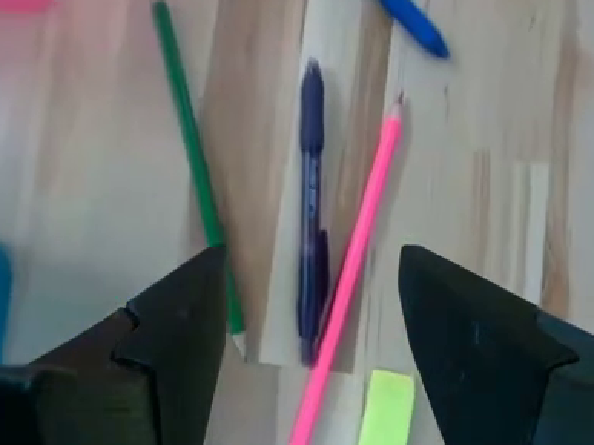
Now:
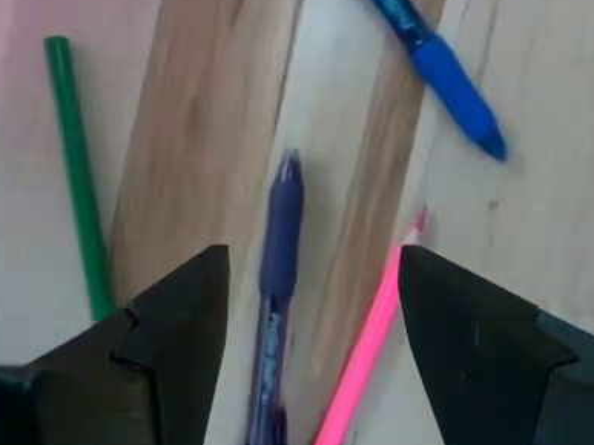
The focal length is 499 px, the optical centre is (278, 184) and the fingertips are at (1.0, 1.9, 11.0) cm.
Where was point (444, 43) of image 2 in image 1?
out of view
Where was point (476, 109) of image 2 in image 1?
[426, 28]
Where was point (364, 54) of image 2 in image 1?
[352, 2]
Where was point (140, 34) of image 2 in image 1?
out of view
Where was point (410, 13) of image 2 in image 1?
out of view
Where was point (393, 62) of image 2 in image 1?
[370, 6]
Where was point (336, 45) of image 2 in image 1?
out of view
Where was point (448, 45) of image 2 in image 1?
out of view
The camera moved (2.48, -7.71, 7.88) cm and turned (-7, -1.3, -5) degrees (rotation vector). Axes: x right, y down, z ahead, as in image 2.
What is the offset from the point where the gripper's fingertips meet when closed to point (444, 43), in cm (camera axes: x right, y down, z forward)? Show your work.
Match in image 1: out of view, so can't triangulate
Estimated depth ≈ 15.5 cm
Right of the camera = (x − centre x) × depth ÷ focal length = (444 − 278) × 15.5 ÷ 499 = 5.2 cm
Down from the camera = (y − centre y) × depth ÷ focal length = (43 − 184) × 15.5 ÷ 499 = -4.4 cm
From the fingertips = (right, down, depth) − fingertips = (5.2, -4.4, 15.5) − (1.0, 1.9, 11.0) = (4.2, -6.3, 4.5) cm
Between the fingers? no
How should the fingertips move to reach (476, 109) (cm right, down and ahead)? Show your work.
Match in image 1: (426, 28)
Lens distortion: small
With the camera's turn undone = (426, 28) rotated by (7, 1.3, 5) degrees = (462, -28)
Shift in y = -28 − 109 = -137 px
Pixels from centre = -28 − 184 = -212 px
Depth = (focal length × move down − pixels from centre × move ahead) ÷ shift = (499 × (-7.71) − (-212) × 7.88) ÷ (-137) = (-3847.29 − (-1670.56)) ÷ (-137) = -2176.73 ÷ (-137) = 15.9 cm
Right of the camera = (x − centre x) × depth ÷ focal length = (476 − 278) × 15.9 ÷ 499 = 6.3 cm
Down from the camera = (y − centre y) × depth ÷ focal length = (109 − 184) × 15.9 ÷ 499 = -2.4 cm
From the fingertips = (right, down, depth) − fingertips = (6.3, -2.4, 15.9) − (1.0, 1.9, 11.0) = (5.3, -4.3, 4.9) cm
Between the fingers? no
